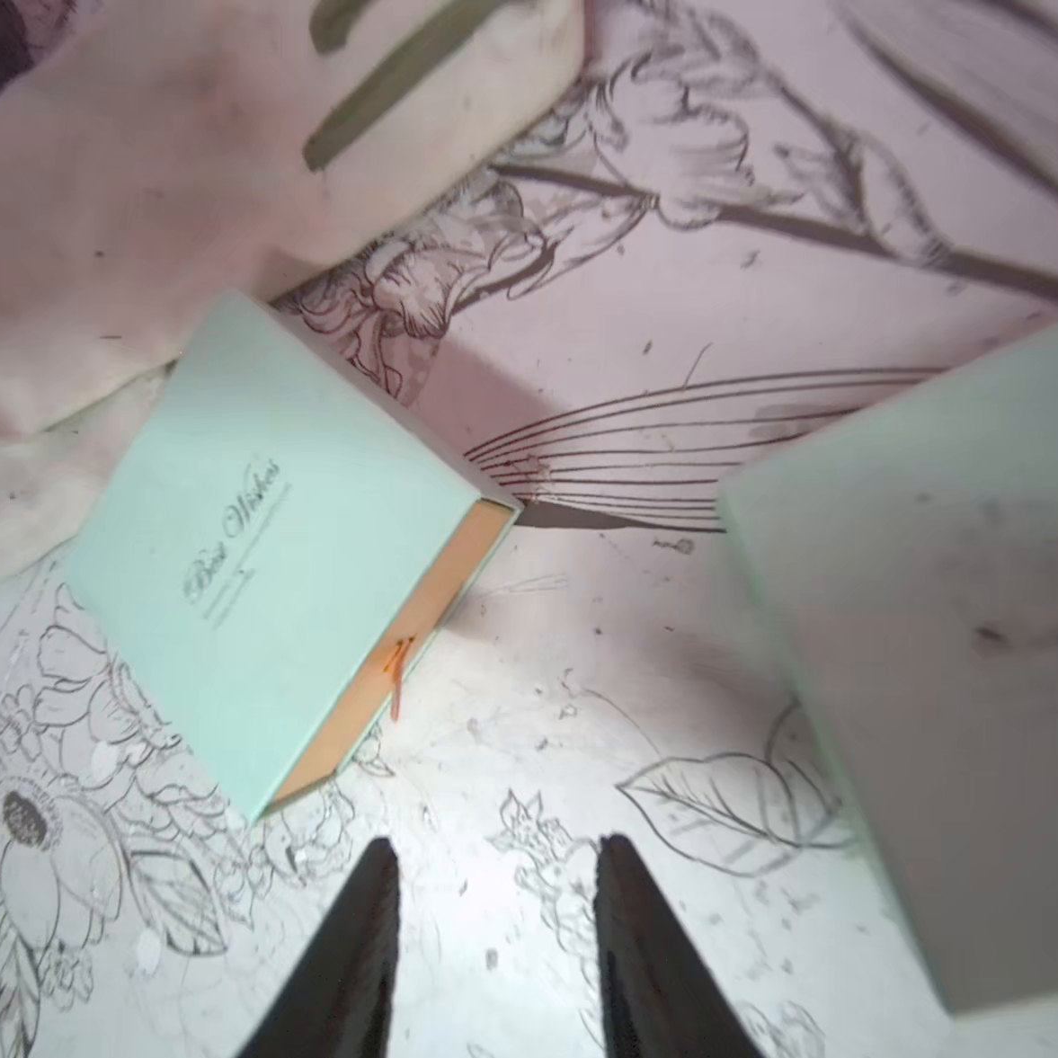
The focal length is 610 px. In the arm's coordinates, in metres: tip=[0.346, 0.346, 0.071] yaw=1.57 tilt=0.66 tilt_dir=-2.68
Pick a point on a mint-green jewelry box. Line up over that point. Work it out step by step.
Mint-green jewelry box: at (290, 533)
Going straight down, the gripper lands at: (579, 772)
Error right in the picture ≈ -0.061 m
Error up in the picture ≈ 0.055 m
Picture right, in the arm's axes = (cos(yaw), sin(yaw)) = (cos(1.57), sin(1.57)) = (0.001, 1.000)
Picture up, in the arm's axes = (-sin(yaw), cos(yaw)) = (-1.000, 0.001)
Move = error right × picture right + error up × picture up = -0.061 × (0.001, 1.000) + 0.055 × (-1.000, 0.001) = (-0.055, -0.061) m
Target = tip + move = (0.346, 0.346) + (-0.055, -0.061) = (0.291, 0.285) m
Length of the move = √((-0.055)² + (-0.061)²) = 0.082 m
Already lined up (within 0.02 m)? 0.082 ≥ 0.02, so no
